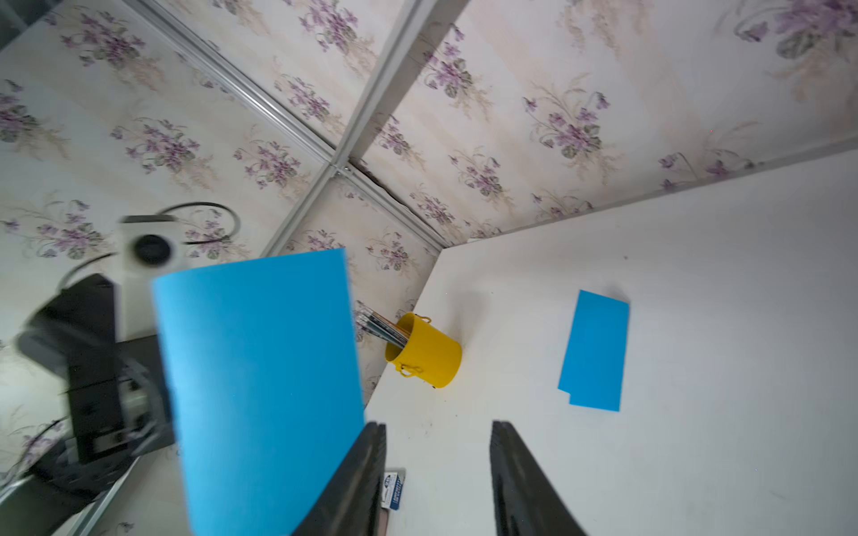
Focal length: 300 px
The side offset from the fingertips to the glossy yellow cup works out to 0.6 centimeters to the left.
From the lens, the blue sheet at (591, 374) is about 33.5 centimeters away.
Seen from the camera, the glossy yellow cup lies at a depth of 53.3 centimeters.
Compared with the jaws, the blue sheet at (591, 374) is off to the right.
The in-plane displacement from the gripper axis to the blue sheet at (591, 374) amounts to 17.5 centimeters to the right and 16.3 centimeters down.
